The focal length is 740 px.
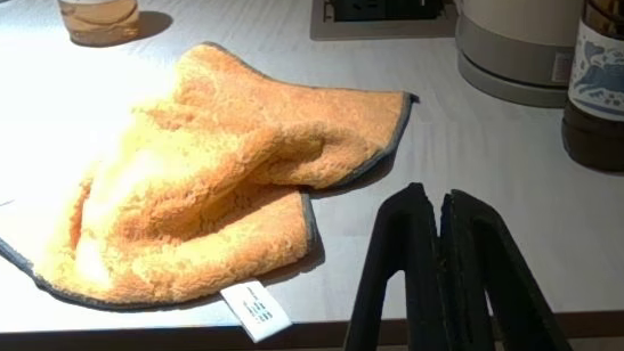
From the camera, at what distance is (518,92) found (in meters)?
0.55

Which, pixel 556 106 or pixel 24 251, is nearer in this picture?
pixel 24 251

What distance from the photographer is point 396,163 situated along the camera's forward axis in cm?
49.3

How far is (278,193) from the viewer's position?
0.46m

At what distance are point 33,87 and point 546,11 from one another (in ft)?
1.32

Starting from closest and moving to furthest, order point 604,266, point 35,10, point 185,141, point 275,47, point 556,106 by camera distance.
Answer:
point 604,266
point 185,141
point 556,106
point 275,47
point 35,10

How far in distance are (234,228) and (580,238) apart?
0.659 ft

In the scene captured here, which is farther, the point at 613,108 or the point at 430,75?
the point at 430,75

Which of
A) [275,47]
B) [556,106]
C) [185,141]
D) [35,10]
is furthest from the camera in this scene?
[35,10]

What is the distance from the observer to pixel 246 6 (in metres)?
0.74

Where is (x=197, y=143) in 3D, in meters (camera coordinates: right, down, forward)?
(-0.068, -0.018, 0.454)

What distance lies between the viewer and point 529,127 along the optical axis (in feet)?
1.71

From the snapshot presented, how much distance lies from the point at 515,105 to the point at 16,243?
13.89 inches

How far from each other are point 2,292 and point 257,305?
0.458 ft

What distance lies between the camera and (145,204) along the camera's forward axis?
0.42 metres

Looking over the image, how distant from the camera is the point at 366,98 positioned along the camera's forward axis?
558 mm

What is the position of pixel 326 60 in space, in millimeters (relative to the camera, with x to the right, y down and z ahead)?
(13, -95, 632)

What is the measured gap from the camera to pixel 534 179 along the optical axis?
0.47 m

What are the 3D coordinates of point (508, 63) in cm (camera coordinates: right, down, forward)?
(14.5, -8.2, 54.0)

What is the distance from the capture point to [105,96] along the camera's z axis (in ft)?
1.96

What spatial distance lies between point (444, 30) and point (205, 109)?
272 millimetres

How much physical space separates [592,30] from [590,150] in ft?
0.26

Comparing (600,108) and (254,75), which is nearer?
(600,108)
